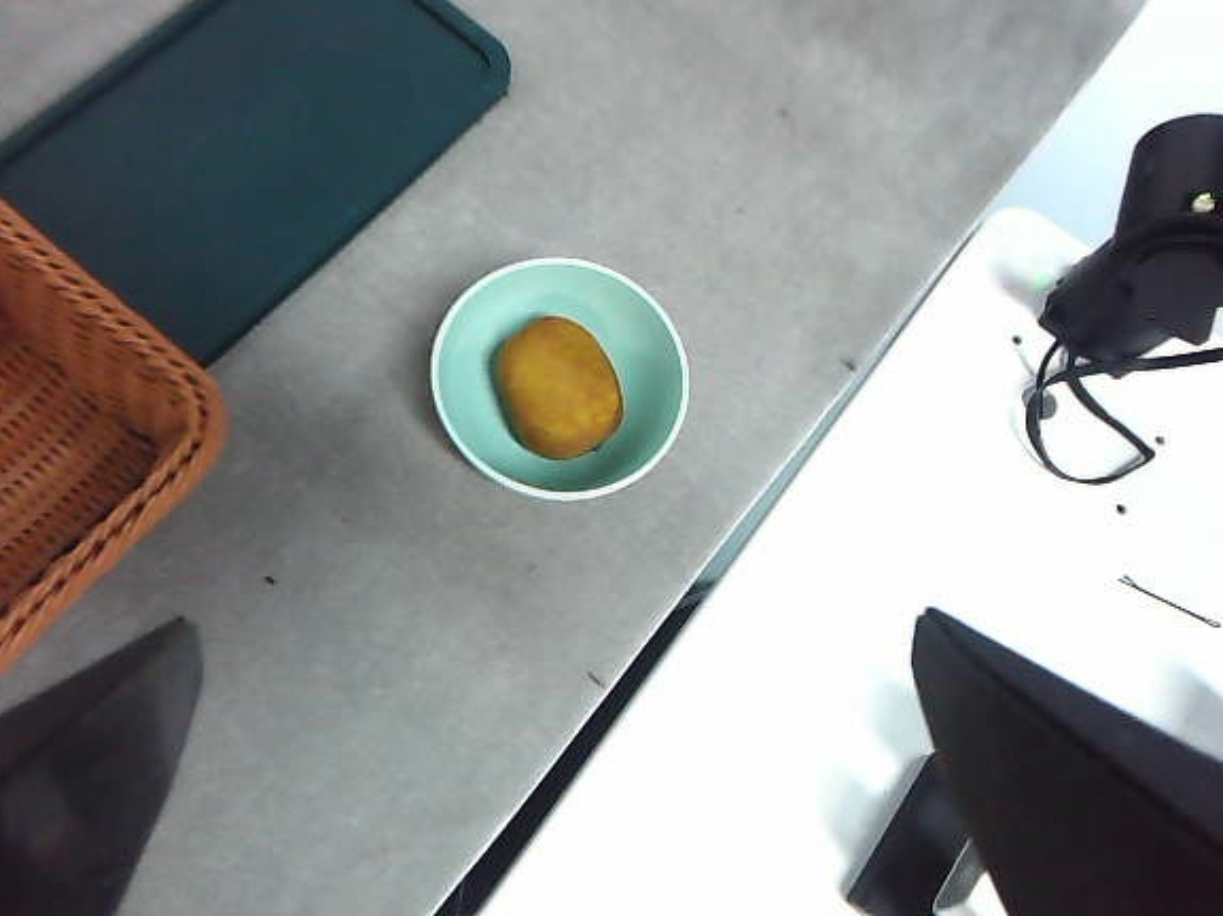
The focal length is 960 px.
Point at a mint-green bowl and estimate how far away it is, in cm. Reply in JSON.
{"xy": [583, 291], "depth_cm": 47.4}
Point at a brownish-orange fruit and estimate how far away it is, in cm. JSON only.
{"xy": [552, 370], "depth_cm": 45.5}
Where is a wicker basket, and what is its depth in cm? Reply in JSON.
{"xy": [51, 427], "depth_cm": 44.8}
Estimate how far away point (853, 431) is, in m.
0.51
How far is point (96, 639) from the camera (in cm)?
43.0
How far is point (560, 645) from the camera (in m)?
0.45
